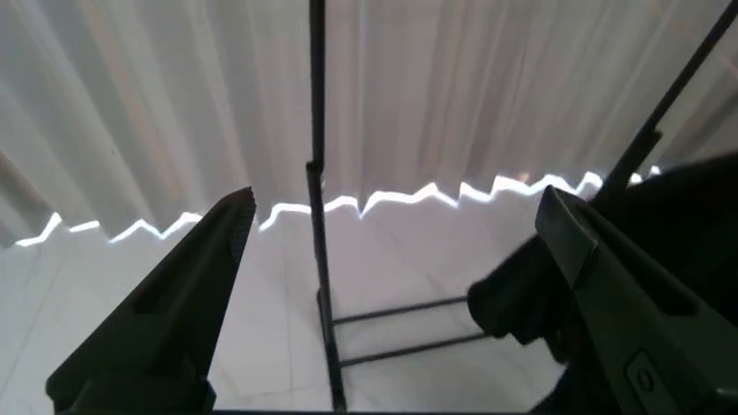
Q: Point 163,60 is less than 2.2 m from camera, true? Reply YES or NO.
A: YES
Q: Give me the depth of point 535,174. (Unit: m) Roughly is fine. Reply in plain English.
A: The depth is 1.7 m.
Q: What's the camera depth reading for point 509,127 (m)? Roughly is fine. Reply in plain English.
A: The camera is 1.5 m from point 509,127.
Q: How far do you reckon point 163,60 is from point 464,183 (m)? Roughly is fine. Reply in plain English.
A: ~1.2 m
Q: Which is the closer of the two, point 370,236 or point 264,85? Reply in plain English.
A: Point 264,85 is nearer.
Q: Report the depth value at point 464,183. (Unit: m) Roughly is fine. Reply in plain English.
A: The depth is 1.7 m.
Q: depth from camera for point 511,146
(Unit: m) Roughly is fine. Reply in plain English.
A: Its depth is about 1.6 m.
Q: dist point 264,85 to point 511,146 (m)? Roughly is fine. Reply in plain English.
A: My estimate is 1.0 m.
